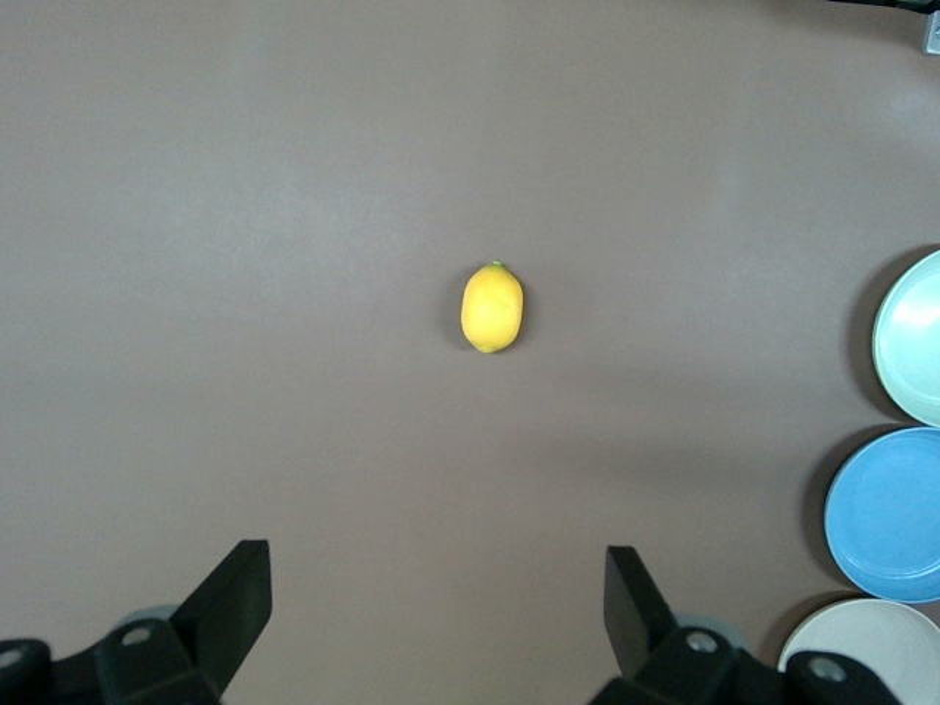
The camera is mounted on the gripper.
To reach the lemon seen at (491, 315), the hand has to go right.
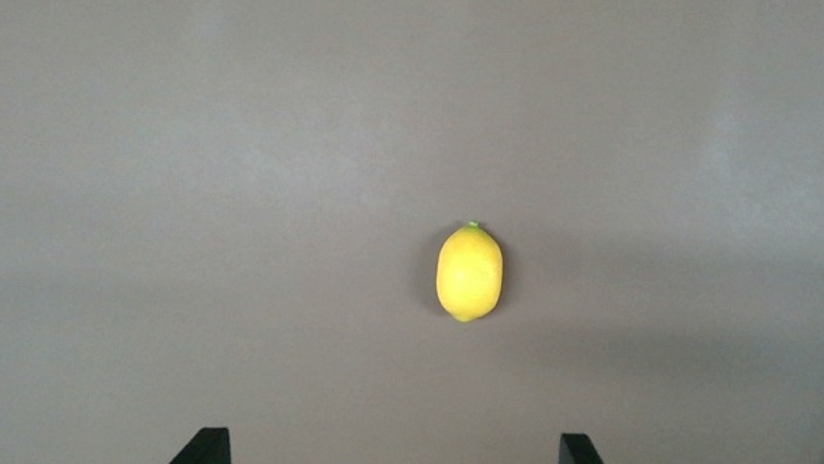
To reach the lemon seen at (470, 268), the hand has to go right.
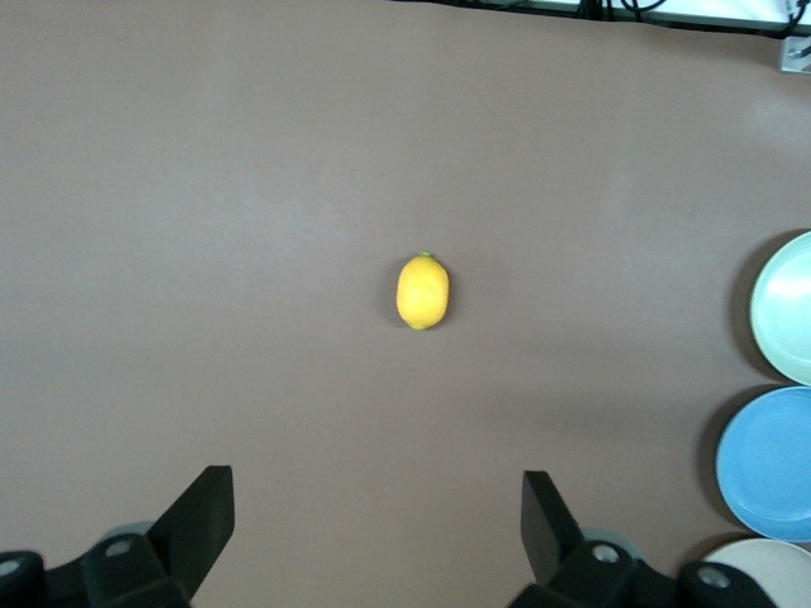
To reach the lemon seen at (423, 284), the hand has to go right.
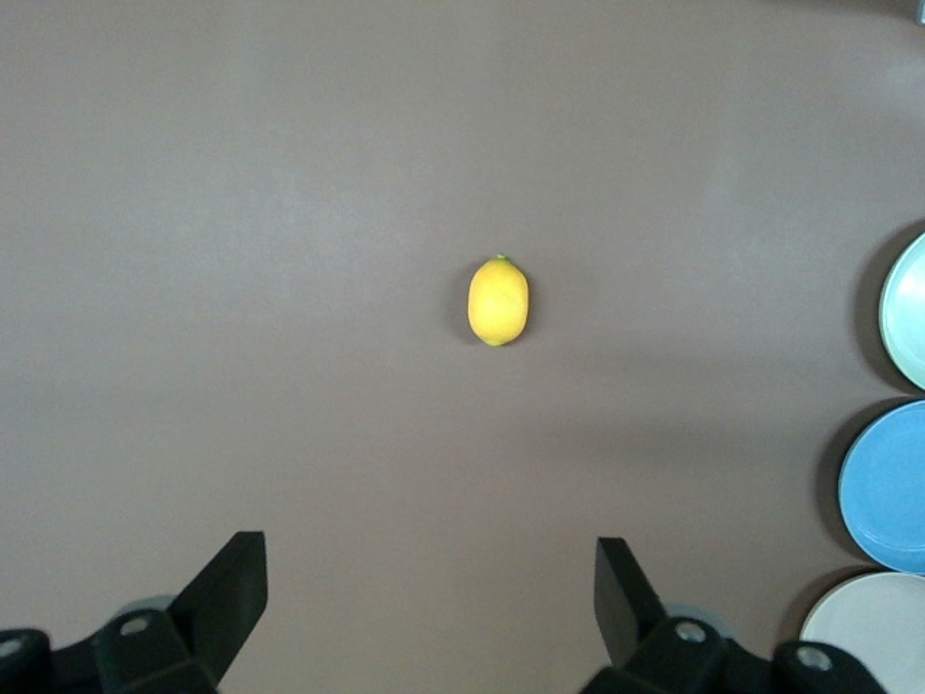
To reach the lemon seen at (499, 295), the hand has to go right.
